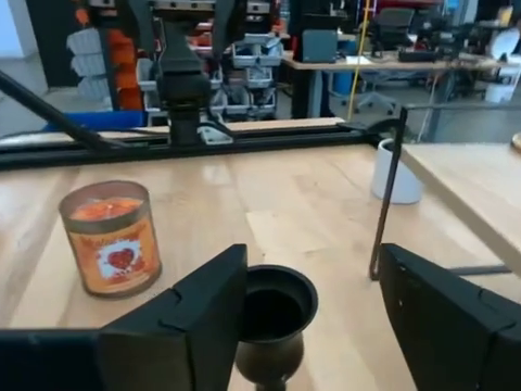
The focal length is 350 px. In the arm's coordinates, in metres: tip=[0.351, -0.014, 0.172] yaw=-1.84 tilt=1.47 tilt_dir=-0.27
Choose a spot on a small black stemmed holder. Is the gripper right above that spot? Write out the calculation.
Small black stemmed holder: pixel (280, 305)
Where the gripper would land: (308, 304)
Offset right in the image ≈ -0.009 m
Offset up in the image ≈ 0.004 m
Image right, in the arm's axes = (cos(yaw), sin(yaw)) = (cos(-1.84), sin(-1.84)) = (-0.266, -0.964)
Image up, in the arm's axes = (-sin(yaw), cos(yaw)) = (0.964, -0.266)
Move = offset right · image right + offset up · image up = -0.009 · (-0.266, -0.964) + 0.004 · (0.964, -0.266) = (0.006, 0.008) m
Goal = tip + move = (0.351, -0.014) + (0.006, 0.008) = (0.357, -0.006) m
Distance to move = √(0.006² + 0.008²) = 0.010 m
Lined up (within 0.02 m)? 0.010 < 0.02, so yes
